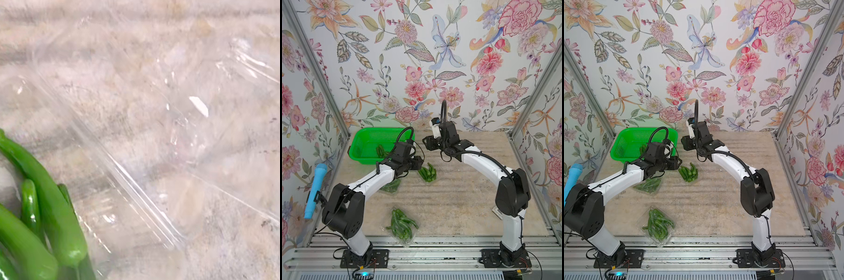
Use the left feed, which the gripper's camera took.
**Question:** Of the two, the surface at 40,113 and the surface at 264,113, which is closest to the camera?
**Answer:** The surface at 40,113.

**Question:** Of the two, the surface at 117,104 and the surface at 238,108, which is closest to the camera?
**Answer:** The surface at 117,104.

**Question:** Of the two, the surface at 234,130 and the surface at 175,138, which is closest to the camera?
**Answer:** The surface at 175,138.

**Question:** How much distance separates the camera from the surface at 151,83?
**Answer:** 35.7 centimetres.

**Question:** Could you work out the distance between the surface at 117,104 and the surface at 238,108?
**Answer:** 16.0 centimetres.

